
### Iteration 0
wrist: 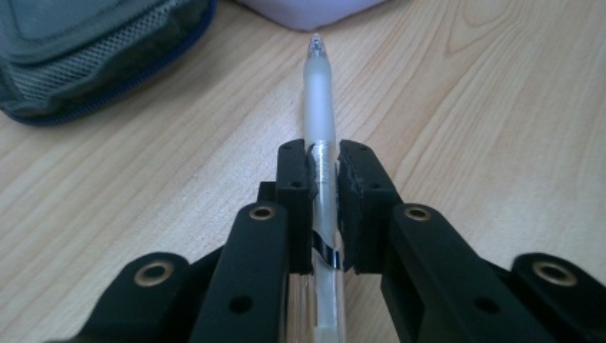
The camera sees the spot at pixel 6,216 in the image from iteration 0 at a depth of 0.11m.

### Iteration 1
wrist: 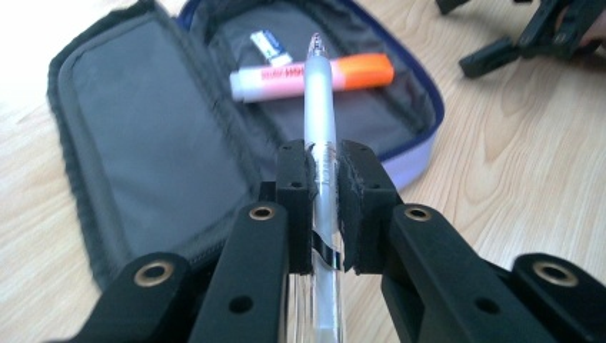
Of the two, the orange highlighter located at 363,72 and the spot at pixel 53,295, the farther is the orange highlighter located at 363,72.
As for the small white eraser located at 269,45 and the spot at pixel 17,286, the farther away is the small white eraser located at 269,45.
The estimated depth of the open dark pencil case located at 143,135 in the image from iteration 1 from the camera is 0.19m.
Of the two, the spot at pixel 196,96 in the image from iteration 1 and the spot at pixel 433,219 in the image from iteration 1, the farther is the spot at pixel 196,96 in the image from iteration 1.
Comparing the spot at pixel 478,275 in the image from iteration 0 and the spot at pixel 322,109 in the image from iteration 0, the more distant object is the spot at pixel 322,109 in the image from iteration 0.
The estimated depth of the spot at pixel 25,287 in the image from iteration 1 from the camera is 0.17m.
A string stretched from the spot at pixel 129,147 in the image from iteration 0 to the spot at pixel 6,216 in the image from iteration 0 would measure 0.05m.
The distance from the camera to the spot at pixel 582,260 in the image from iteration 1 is 0.20m.
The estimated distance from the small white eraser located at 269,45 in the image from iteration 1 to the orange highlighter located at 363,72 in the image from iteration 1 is 0.08m.
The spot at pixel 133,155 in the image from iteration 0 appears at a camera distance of 0.12m.
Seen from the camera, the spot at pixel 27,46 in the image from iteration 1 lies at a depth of 0.26m.
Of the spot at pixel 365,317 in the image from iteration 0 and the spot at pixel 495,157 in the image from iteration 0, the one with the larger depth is the spot at pixel 495,157 in the image from iteration 0.
